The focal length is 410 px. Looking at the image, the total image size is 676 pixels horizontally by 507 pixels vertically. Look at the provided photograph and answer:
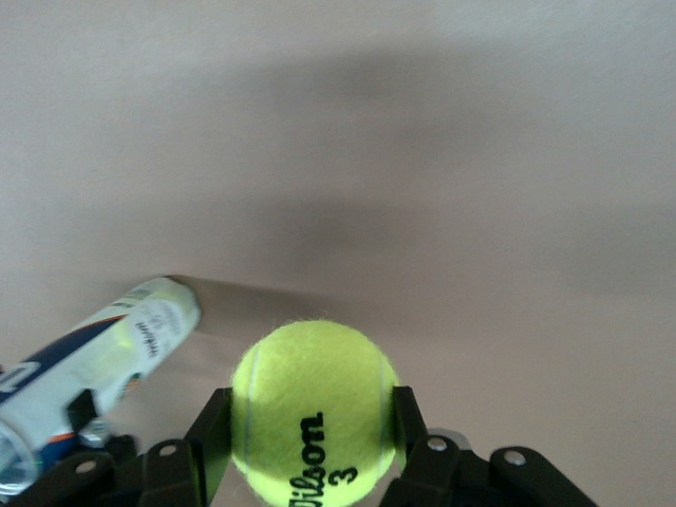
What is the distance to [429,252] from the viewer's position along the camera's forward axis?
0.34m

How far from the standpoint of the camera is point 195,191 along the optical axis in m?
0.38

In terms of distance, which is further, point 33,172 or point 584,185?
point 33,172

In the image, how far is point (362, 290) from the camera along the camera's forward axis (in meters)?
0.38

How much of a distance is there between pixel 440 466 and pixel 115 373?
1.083 feet

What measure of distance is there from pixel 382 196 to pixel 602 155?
154 mm

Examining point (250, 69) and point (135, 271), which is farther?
point (135, 271)

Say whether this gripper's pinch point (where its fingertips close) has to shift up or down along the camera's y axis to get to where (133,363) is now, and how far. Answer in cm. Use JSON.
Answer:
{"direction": "down", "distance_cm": 3.7}

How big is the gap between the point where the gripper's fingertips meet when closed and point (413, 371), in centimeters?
26.0

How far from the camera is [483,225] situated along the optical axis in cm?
31.6

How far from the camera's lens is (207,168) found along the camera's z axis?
36.6 centimetres

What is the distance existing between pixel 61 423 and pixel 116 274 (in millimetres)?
201

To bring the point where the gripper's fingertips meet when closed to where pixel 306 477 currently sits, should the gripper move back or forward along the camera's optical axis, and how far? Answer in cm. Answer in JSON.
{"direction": "back", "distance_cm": 3.8}

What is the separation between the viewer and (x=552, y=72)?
0.26 meters

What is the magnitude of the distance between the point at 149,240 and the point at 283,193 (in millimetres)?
170

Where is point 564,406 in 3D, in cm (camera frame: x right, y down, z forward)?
(20.5, 13.8, 37.1)

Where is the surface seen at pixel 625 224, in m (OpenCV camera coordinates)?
(0.202, -0.022, 0.286)

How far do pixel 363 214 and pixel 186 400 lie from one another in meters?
0.38

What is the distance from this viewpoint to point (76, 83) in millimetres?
364

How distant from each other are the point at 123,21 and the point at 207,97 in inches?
3.47

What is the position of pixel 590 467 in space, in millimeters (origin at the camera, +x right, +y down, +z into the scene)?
(244, 207, 395)

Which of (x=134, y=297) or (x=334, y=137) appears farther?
(x=134, y=297)

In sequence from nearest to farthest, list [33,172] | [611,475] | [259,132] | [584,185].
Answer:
1. [584,185]
2. [259,132]
3. [611,475]
4. [33,172]

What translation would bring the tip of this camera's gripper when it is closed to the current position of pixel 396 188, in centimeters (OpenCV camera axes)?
(5.5, -11.2, 15.9)

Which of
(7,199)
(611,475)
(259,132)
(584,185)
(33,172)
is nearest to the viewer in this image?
(584,185)

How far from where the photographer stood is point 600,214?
0.946 ft

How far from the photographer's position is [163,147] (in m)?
0.37
